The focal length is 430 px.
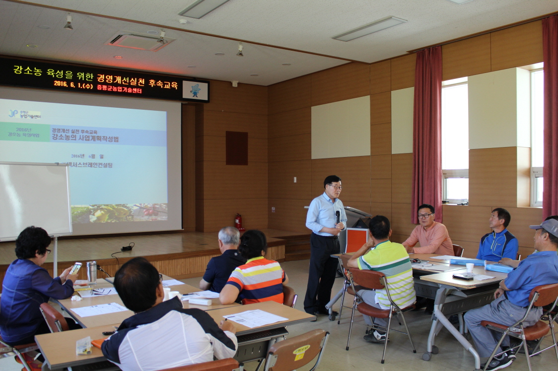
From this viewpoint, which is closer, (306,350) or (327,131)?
(306,350)

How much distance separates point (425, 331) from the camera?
431cm

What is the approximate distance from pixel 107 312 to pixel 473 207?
516 cm

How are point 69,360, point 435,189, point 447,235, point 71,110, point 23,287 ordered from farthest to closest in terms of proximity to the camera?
point 71,110 > point 435,189 > point 447,235 > point 23,287 > point 69,360

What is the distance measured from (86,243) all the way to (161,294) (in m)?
6.58

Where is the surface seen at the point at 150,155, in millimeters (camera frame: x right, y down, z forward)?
(-2634, -611, 8852)

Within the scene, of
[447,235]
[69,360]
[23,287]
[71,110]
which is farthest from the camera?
[71,110]

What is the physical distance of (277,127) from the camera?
983 centimetres

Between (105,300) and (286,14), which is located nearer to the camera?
(105,300)

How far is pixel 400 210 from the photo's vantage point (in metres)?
7.11

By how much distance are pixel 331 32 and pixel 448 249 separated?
3304mm

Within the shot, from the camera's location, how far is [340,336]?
4.15 metres

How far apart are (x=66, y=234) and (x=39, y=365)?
238 cm

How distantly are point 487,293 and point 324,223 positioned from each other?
68.6 inches

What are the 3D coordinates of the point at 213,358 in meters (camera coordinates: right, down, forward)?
(-0.29, 0.77, 1.93)

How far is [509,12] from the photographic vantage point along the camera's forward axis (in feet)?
17.1

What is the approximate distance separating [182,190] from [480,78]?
20.6 ft

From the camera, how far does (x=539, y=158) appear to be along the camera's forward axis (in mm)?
5723

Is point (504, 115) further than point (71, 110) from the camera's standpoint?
No

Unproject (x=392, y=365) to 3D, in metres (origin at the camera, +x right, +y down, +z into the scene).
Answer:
(0.92, 1.45, 3.47)

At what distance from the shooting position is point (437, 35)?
20.0 ft

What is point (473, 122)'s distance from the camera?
6.10 meters

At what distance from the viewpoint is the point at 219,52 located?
7359mm
